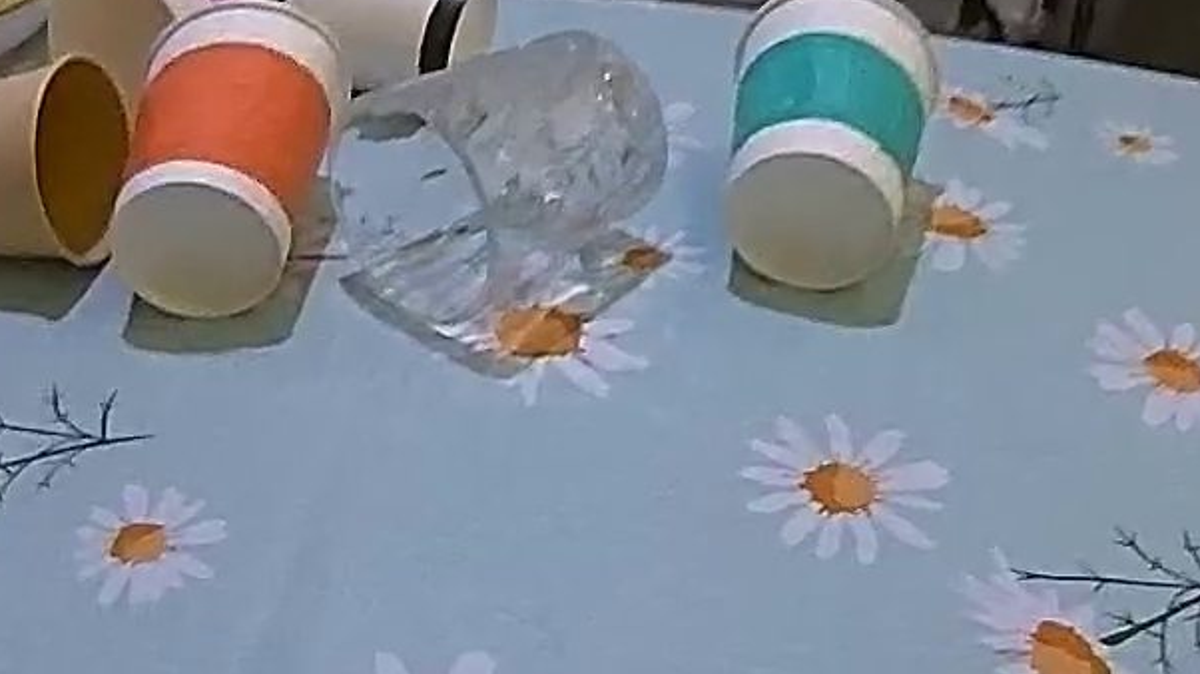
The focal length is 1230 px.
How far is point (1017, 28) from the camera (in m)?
1.497
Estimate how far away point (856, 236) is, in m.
0.373
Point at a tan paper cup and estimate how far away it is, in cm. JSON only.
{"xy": [8, 162], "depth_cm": 34.9}
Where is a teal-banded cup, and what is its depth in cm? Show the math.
Location: (838, 64)
Endpoints: (735, 114), (915, 158)
Size in pixels = sqrt((915 - 735)**2 + (158 - 114)**2) = 185 px
Real size ~ 6.0 cm
Depth = focal length * real size / size in pixels = 1230 * 6.0 / 185 = 39.9 cm
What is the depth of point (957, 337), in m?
0.376
